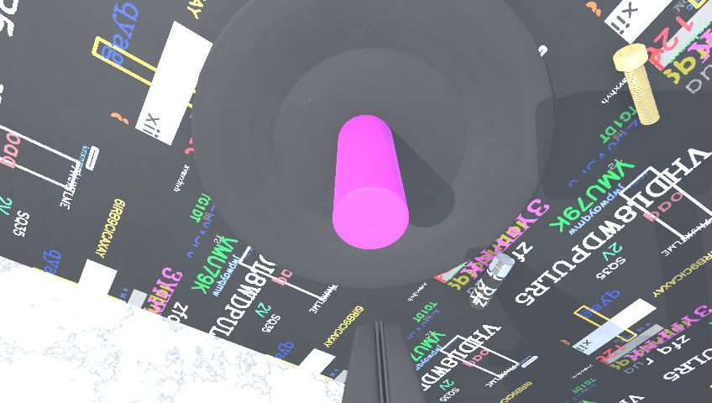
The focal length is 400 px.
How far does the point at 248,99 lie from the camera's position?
9.23 inches

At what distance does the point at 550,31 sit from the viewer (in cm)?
22.6

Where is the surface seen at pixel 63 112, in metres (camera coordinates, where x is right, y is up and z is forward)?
(-0.182, 0.055, 0.249)

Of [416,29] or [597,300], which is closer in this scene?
[416,29]

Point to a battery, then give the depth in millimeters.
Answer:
[490,280], 310 millimeters

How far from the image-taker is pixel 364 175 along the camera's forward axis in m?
0.182

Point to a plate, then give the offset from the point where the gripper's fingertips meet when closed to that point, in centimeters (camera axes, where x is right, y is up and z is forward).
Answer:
(395,71), offset (1.6, 11.5, 11.3)

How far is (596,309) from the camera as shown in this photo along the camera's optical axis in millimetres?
346

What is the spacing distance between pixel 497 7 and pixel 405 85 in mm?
62

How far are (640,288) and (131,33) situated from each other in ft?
1.354

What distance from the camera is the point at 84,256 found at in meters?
0.310

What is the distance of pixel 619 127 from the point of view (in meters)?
0.257

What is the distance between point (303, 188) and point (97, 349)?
19.22 inches

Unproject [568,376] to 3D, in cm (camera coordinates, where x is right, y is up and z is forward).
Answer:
(21.0, -17.3, 39.7)

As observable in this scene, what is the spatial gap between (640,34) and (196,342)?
0.682m

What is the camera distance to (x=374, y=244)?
0.618 ft

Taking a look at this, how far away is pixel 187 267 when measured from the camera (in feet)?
1.040

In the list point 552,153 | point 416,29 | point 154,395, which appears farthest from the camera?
point 154,395

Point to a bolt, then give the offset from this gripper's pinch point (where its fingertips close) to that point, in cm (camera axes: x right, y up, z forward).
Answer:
(637,81), offset (15.5, 10.8, 10.9)

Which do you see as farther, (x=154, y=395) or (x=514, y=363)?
(x=154, y=395)

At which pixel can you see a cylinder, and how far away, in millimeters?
(369, 185), 173 millimeters
